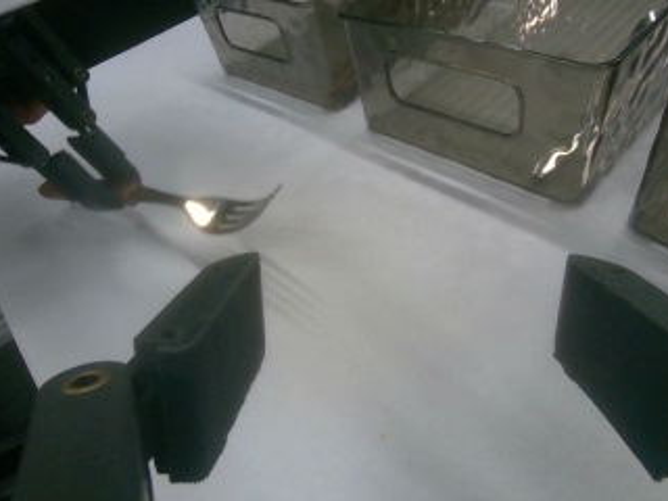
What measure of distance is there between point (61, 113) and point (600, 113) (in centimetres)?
27.2

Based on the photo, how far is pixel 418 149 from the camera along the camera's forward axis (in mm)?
280

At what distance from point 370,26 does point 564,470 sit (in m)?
0.222

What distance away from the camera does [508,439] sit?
0.522ft

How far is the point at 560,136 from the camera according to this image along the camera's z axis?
19.8 centimetres

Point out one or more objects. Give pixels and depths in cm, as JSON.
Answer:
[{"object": "fork", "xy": [218, 211], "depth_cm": 28.5}]

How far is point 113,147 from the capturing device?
0.899ft

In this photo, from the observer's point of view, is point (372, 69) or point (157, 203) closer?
point (372, 69)

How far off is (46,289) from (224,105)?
0.619 feet

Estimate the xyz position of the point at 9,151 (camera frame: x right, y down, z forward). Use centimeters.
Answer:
(-16.0, -4.9, 23.6)

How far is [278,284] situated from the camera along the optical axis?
0.234 metres

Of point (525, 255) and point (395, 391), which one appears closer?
point (395, 391)

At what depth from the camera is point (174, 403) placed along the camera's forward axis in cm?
6.7

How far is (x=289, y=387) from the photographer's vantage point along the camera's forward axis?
19.4cm

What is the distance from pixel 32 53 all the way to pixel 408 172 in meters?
0.207

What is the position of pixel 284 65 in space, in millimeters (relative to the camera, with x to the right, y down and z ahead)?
(-35, -135, 334)

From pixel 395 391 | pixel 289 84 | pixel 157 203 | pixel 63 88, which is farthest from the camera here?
pixel 289 84

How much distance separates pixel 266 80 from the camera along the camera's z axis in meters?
0.368
